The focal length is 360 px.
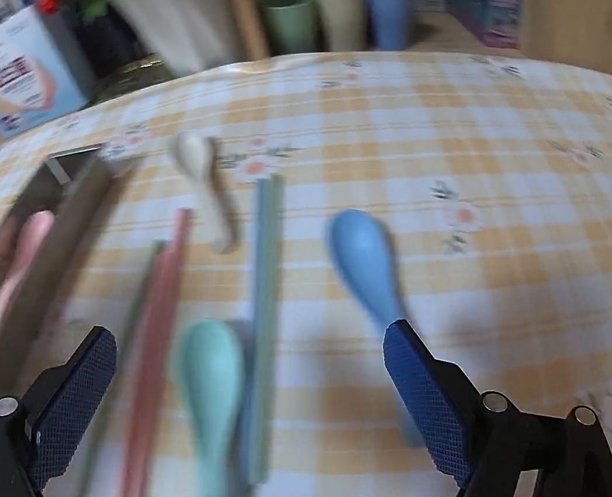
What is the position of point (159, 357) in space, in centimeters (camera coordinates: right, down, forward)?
(-9.0, 7.0, 20.8)

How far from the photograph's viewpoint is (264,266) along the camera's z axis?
24.0cm

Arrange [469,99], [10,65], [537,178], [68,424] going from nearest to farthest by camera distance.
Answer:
1. [68,424]
2. [537,178]
3. [469,99]
4. [10,65]

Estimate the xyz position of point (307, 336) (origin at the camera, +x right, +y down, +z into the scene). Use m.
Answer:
(0.002, 0.052, 0.209)

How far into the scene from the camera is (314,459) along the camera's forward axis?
16.5cm

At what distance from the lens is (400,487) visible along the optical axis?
15.0cm

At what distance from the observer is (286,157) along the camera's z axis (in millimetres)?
310

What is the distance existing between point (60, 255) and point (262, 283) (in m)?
0.180

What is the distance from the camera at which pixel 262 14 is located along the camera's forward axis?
1.239 feet

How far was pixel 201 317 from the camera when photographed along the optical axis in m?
0.224

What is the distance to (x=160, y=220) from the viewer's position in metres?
0.285

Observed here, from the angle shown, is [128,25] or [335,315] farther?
[128,25]

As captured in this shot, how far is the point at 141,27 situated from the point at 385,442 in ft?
1.700

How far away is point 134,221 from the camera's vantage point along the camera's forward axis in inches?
11.36

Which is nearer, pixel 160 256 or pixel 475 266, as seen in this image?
pixel 475 266

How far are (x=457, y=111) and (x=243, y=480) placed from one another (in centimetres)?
35.6

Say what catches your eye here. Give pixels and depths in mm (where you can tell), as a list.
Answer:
- mint spoon [212,409]: 176 mm
- steel tray [89,192]: 290 mm
- blue chopstick [255,289]: 231 mm
- green chopstick [130,315]: 230 mm
- white spoon [206,180]: 280 mm
- pink spoon [19,268]

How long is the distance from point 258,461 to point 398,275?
0.138 meters
